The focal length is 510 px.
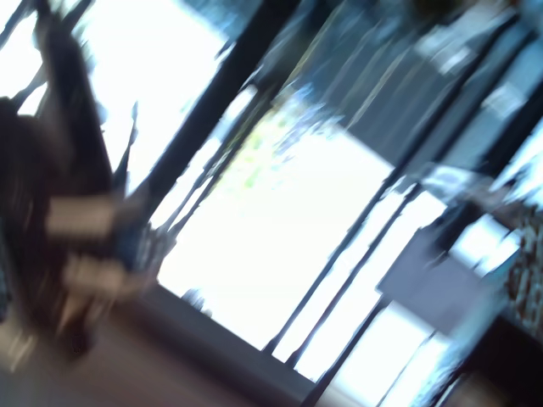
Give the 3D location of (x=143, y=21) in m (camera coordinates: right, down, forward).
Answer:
(-0.668, -0.986, 2.769)

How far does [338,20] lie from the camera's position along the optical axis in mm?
3101

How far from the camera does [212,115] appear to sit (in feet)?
9.511

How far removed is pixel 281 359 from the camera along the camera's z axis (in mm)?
3040

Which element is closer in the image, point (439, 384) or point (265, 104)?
point (439, 384)

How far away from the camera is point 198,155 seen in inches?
116.07

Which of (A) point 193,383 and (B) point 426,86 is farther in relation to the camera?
(B) point 426,86

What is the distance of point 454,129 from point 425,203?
1.628 feet

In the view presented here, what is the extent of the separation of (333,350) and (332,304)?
256mm

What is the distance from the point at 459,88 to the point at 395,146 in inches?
19.23

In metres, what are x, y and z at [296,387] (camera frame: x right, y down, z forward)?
(0.154, 1.034, 2.966)

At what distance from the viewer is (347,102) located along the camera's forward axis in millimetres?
3218

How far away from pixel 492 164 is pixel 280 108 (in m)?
1.285

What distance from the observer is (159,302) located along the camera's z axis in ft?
8.356

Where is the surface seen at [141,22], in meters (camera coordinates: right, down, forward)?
(-0.681, -0.980, 2.765)

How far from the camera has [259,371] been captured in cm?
283.5

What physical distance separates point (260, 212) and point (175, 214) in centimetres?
54.0

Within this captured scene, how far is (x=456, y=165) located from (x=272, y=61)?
129.5cm

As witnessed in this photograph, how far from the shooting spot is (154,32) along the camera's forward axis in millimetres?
2792

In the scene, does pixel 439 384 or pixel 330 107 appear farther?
pixel 330 107

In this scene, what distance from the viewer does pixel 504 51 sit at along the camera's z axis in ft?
10.062
